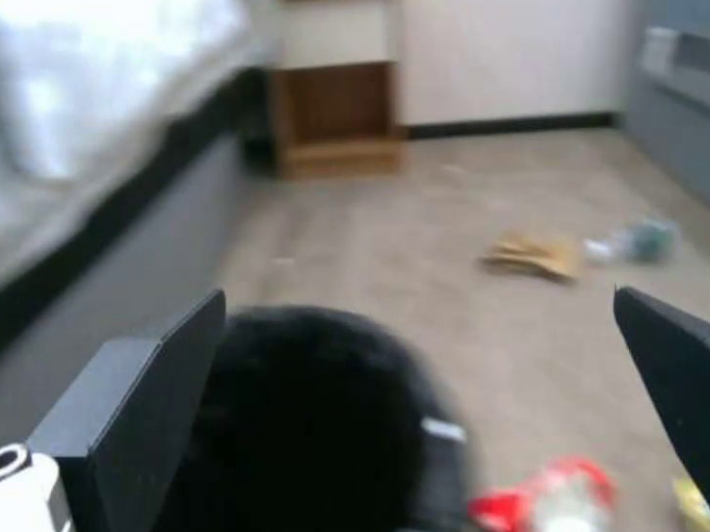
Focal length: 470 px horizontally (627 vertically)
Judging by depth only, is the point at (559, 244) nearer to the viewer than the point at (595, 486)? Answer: Nope.
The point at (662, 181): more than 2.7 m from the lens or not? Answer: Nope.
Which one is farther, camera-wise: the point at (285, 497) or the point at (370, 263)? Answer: point at (370, 263)
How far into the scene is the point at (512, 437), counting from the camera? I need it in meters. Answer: 0.659
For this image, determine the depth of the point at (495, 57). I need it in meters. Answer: 1.740
